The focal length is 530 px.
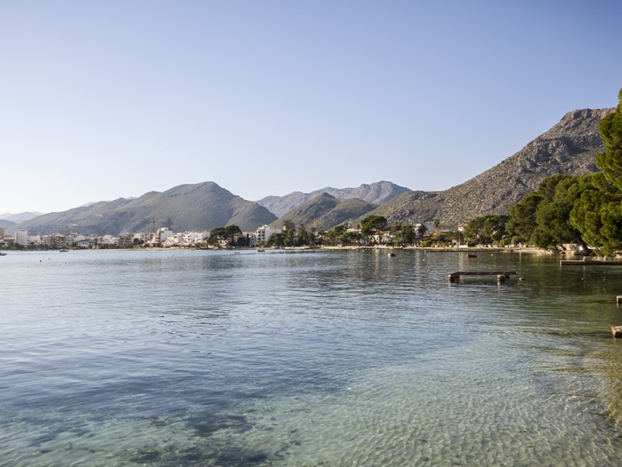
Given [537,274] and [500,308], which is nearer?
[500,308]

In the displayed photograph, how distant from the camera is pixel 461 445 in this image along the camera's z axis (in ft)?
31.4

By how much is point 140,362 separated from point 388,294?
85.8ft

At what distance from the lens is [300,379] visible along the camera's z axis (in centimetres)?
1454

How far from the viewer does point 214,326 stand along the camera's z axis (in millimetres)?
25013

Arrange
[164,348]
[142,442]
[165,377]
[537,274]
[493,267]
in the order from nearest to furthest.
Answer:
[142,442], [165,377], [164,348], [537,274], [493,267]

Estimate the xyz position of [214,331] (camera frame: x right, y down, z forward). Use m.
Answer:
(-4.37, 4.38, 23.42)

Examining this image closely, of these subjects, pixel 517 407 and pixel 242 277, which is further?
pixel 242 277

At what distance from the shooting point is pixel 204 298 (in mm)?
39267

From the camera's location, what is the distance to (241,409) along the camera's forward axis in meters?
11.7

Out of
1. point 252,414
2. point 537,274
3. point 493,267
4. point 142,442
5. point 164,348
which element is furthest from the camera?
point 493,267

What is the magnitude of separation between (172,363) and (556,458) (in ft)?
37.9

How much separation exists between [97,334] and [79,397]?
35.3 ft

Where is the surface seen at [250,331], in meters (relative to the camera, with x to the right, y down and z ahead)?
(-2.70, 4.33, 23.26)

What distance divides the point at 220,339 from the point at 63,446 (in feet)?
39.7

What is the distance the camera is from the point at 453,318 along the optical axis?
26.7 metres

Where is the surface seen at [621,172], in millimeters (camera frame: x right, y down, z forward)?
(21190, -4214, 37786)

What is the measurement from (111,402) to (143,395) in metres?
0.84

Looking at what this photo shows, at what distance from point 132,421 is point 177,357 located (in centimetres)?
701

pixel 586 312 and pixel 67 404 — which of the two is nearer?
pixel 67 404

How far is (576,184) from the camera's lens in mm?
82363

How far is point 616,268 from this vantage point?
2607 inches

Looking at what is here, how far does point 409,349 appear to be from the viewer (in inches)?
742
